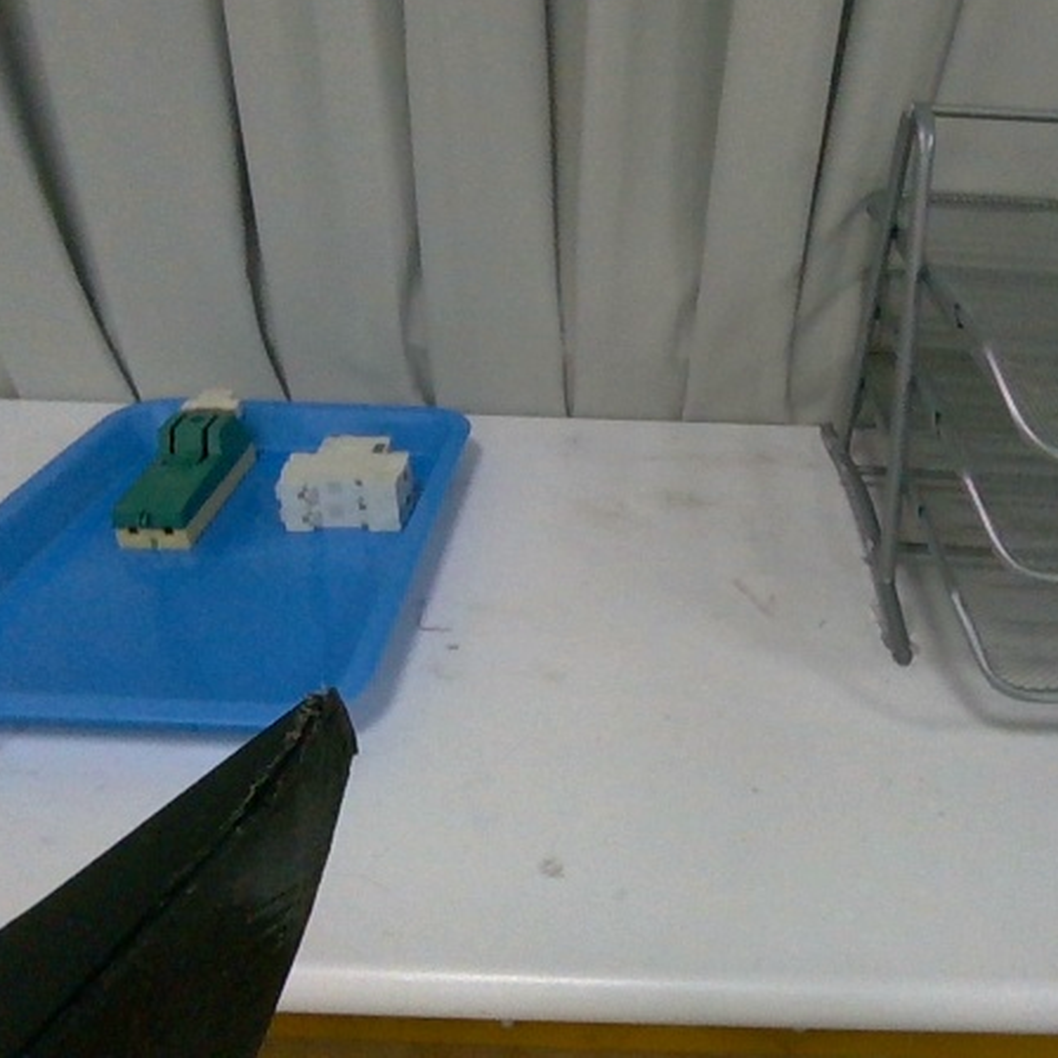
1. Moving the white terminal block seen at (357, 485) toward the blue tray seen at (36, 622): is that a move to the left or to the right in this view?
left
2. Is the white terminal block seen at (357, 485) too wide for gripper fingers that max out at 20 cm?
no
